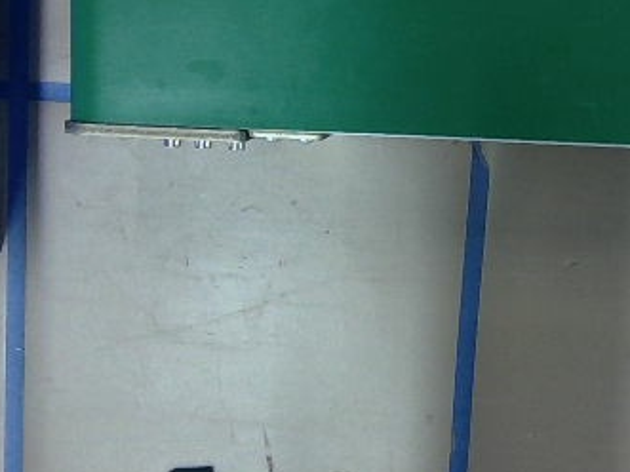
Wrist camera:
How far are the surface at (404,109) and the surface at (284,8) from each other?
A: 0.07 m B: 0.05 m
A

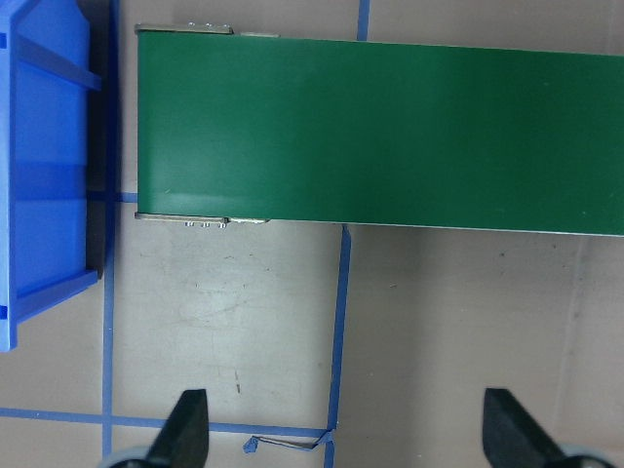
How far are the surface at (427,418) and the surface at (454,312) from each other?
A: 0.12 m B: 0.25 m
A

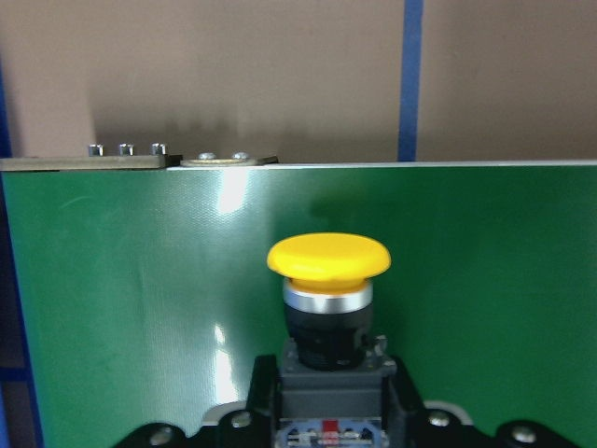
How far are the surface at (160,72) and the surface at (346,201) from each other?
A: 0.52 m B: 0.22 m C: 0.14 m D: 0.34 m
C

